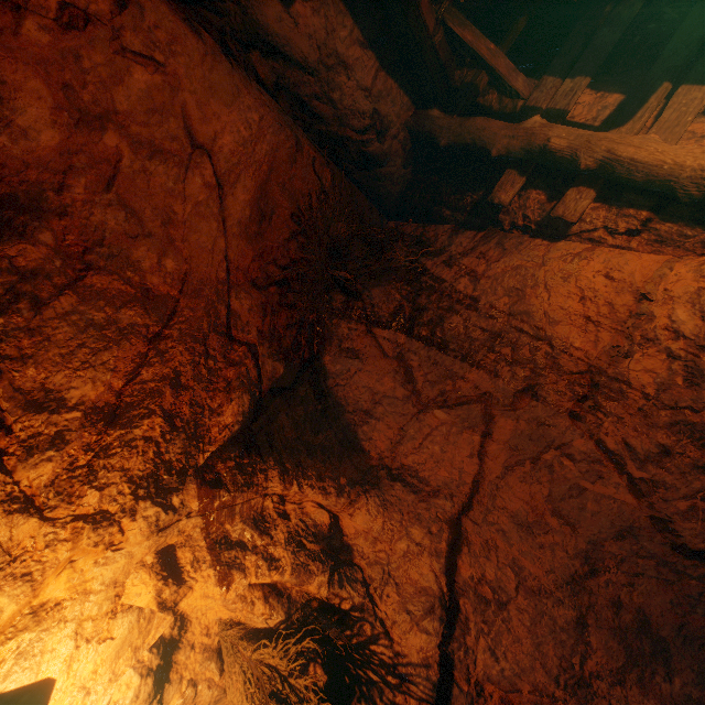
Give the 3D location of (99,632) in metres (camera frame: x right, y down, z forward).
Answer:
(-2.13, 2.37, 2.98)

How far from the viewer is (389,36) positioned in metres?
3.72

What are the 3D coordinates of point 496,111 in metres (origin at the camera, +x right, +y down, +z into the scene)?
(1.72, -2.88, 4.21)

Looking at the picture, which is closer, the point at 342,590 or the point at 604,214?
the point at 604,214

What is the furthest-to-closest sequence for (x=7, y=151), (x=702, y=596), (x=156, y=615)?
(x=156, y=615) > (x=702, y=596) > (x=7, y=151)

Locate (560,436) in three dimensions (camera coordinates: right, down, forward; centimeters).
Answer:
(198, 80, 336)

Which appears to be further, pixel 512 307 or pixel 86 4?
pixel 512 307

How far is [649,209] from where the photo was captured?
121 inches

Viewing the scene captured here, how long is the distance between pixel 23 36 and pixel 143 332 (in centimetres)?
180

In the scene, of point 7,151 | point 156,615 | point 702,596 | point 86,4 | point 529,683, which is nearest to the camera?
point 7,151

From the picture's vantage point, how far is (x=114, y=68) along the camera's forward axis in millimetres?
2328

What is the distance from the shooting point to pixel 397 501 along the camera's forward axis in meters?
3.80

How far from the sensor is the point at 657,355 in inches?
117

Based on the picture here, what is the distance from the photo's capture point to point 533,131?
3.35 metres

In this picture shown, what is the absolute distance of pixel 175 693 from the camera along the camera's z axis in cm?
331

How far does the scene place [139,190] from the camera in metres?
2.58

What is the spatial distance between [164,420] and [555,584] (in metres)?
3.70

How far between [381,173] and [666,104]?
2.90 m

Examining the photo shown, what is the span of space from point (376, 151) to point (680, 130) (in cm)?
290

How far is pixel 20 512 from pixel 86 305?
4.78 feet

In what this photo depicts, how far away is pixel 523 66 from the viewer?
4117 mm

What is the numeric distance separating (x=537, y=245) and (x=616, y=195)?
0.74 m
